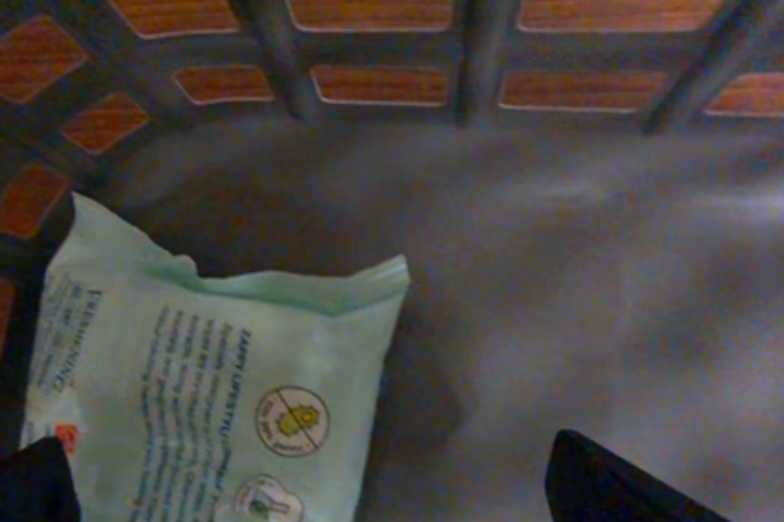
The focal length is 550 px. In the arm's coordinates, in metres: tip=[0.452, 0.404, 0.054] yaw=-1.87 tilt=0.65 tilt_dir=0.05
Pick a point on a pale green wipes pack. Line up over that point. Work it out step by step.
Pale green wipes pack: pixel (213, 414)
Going straight down, the gripper lands at: (314, 459)
Offset right in the picture: about -0.018 m
Offset up in the picture: about 0.008 m
Picture right, in the arm's axes = (cos(yaw), sin(yaw)) = (cos(-1.87), sin(-1.87)) = (-0.295, -0.956)
Picture up, in the arm's axes = (-sin(yaw), cos(yaw)) = (0.956, -0.295)
Move = offset right * picture right + offset up * picture up = -0.018 * (-0.295, -0.956) + 0.008 * (0.956, -0.295) = (0.013, 0.015) m
Target = tip + move = (0.452, 0.404) + (0.013, 0.015) = (0.465, 0.419) m
Distance to move = sqrt(0.013^2 + 0.015^2) = 0.01985 m
Already lined up (within 0.02 m)? 0.01985 < 0.02, so yes
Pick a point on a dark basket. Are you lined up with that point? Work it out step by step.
Dark basket: pixel (579, 236)
Going straight down, the gripper lands at: (314, 459)
Offset right in the picture: about 0.052 m
Offset up in the picture: about 0.044 m
Picture right, in the arm's axes = (cos(yaw), sin(yaw)) = (cos(-1.87), sin(-1.87)) = (-0.295, -0.956)
Picture up, in the arm's axes = (-sin(yaw), cos(yaw)) = (0.956, -0.295)
Move = offset right * picture right + offset up * picture up = 0.052 * (-0.295, -0.956) + 0.044 * (0.956, -0.295) = (0.027, -0.063) m
Target = tip + move = (0.452, 0.404) + (0.027, -0.063) = (0.479, 0.341) m
Distance to move = sqrt(0.027^2 + (-0.063)^2) = 0.069 m
Lined up (within 0.02 m)? 0.069 >= 0.02, so no
